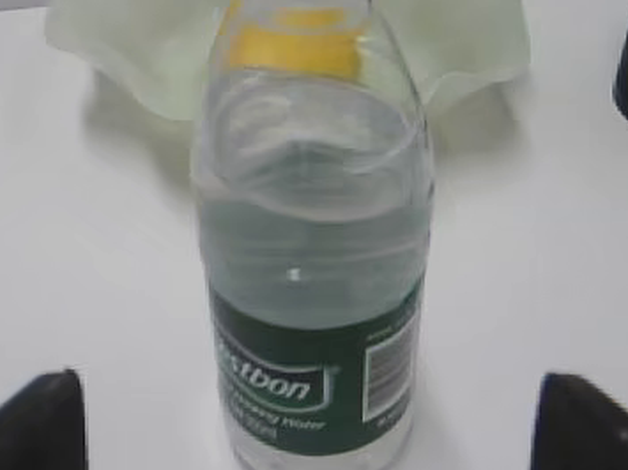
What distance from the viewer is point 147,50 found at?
0.41 metres

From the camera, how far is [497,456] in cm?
27.1

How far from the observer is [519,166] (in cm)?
37.2

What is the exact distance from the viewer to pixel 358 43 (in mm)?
184

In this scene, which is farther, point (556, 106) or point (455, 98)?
point (556, 106)

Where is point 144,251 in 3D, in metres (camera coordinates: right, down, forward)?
(-0.065, 0.006, 0.334)

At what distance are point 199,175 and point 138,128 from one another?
0.21 metres

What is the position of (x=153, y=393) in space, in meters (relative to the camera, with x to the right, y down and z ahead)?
(-0.053, 0.052, 0.286)

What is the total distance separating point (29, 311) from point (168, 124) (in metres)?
0.12

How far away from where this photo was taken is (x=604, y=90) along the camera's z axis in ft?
1.36

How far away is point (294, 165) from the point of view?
182 mm

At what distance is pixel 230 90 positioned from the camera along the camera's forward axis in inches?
7.39

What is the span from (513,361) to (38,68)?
273mm

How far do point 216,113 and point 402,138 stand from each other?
0.04 metres

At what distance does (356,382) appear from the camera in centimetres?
22.2

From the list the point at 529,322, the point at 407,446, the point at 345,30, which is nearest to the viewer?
the point at 345,30

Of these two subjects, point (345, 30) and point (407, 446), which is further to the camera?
point (407, 446)

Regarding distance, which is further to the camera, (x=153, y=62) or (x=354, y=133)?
(x=153, y=62)

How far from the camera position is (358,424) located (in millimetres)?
234

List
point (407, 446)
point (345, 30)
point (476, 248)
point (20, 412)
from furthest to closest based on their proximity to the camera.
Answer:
point (476, 248) → point (407, 446) → point (345, 30) → point (20, 412)

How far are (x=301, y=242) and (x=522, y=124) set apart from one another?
23.1cm

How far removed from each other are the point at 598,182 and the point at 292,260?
213 mm

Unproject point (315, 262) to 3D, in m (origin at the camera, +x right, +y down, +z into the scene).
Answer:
(0.000, 0.006, 0.194)
